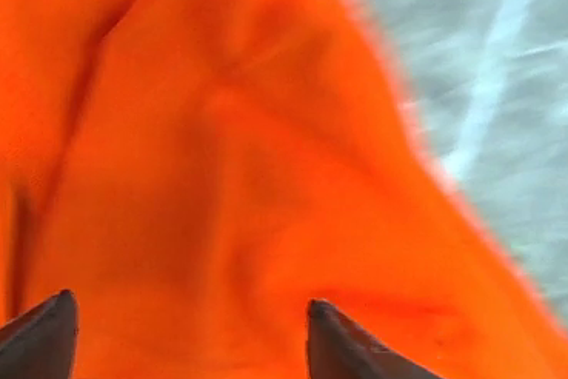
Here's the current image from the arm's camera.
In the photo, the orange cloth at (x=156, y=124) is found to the left of the gripper.
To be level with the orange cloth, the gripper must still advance 3 inches.
